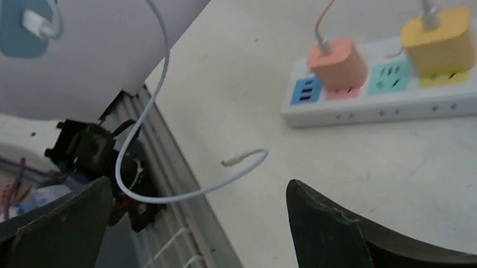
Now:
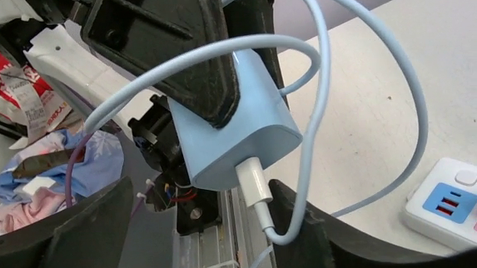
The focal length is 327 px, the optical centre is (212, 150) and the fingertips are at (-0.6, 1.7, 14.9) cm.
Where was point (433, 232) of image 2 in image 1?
[306, 119]
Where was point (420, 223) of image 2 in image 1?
[295, 116]
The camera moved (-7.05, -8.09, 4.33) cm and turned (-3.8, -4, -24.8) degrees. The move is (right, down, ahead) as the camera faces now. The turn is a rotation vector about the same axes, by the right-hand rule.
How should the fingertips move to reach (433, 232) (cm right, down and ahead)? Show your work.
Match in image 1: (306, 119)
Lens distortion: small
Without the rotation = (306, 119) rotated by (3.8, 4, 24.8) degrees = (340, 145)
Shift in x = 340 - 433 = -93 px
Pixels from centre = 340 - 212 = 128 px
Depth = (focal length × move right - pixels from centre × move ahead) / shift = (327 × (-7.05) - 128 × 4.33) / (-93) = (-2305.35 - 554.24) / (-93) = -2859.59 / (-93) = 30.7 cm
Right of the camera ≈ 21.0 cm
Down from the camera ≈ 7.8 cm
Offset = (right, down, depth) - fingertips = (21.0, 7.8, 30.7) - (-0.6, 1.7, 14.9) = (21.6, 6.1, 15.8) cm
Is that point where the fingertips would close? no
